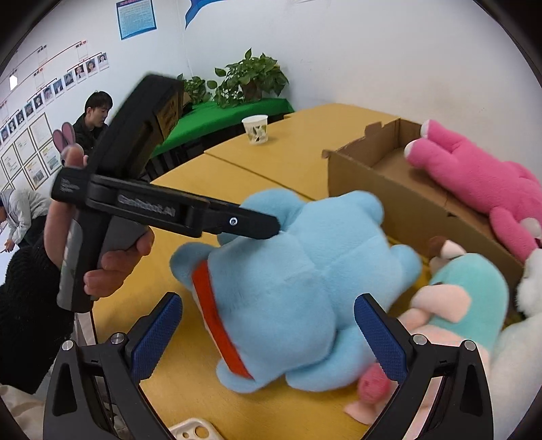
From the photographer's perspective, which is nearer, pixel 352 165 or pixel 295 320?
pixel 295 320

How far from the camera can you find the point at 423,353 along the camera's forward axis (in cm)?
5.2

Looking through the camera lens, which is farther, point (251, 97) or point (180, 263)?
point (251, 97)

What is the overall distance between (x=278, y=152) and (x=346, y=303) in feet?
1.38

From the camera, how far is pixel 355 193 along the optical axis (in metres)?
0.20

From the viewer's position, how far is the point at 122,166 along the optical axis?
10.4 cm

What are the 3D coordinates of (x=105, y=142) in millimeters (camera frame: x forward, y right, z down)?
(94, -106, -59)

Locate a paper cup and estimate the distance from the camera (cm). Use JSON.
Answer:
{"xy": [256, 128], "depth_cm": 49.8}

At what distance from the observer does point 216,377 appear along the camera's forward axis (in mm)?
161

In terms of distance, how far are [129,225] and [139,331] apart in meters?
0.10

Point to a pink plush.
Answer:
(474, 179)

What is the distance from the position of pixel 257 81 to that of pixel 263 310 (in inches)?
49.10

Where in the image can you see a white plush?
[528,325]

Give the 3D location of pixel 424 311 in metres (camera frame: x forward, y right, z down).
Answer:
(0.120, 0.121, 0.061)

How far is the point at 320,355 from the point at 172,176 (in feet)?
1.69

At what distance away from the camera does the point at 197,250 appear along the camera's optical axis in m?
0.17

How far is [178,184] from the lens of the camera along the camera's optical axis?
443 mm

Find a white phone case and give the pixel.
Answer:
[192,431]

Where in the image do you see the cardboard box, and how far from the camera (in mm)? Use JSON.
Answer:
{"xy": [389, 189], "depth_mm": 205}

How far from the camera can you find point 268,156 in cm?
47.0

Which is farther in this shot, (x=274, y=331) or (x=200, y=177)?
(x=200, y=177)

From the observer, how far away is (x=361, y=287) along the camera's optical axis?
14.1cm
